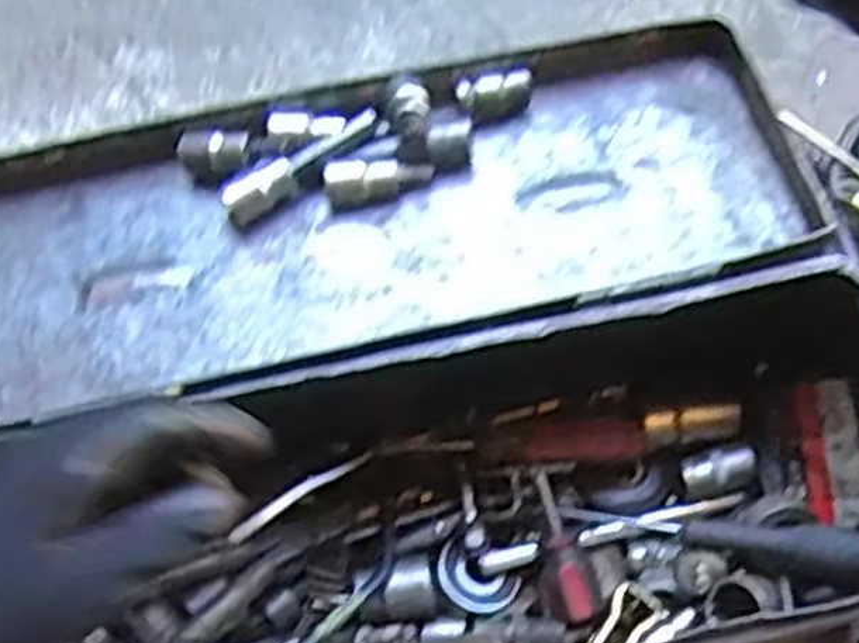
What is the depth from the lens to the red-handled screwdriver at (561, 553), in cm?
53.4
